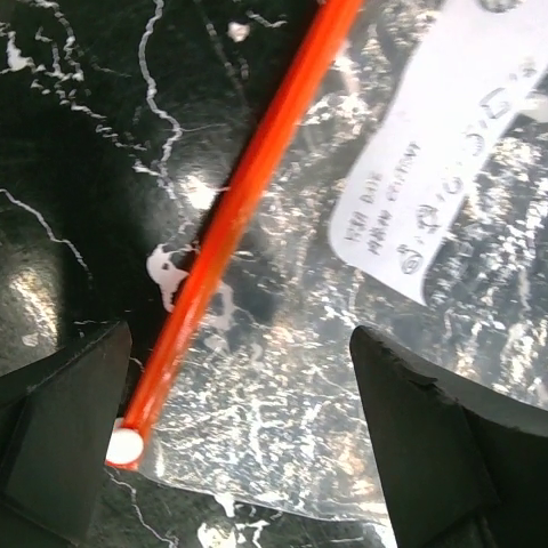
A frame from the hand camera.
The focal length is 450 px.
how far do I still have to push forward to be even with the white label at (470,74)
Approx. 10.4 cm.
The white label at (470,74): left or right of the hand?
Right.
